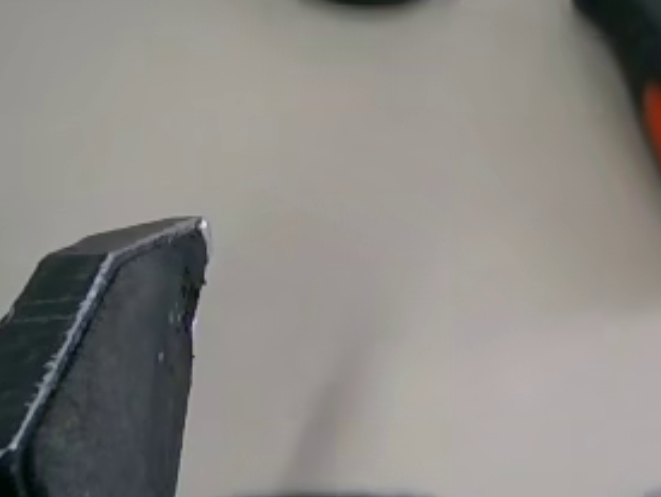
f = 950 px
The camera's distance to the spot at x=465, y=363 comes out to 7 in.
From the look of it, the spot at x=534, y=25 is 10 in from the camera.
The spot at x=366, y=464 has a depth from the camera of 6 in.
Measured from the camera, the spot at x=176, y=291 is 4 in away.
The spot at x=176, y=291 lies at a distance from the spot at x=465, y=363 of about 4 in.
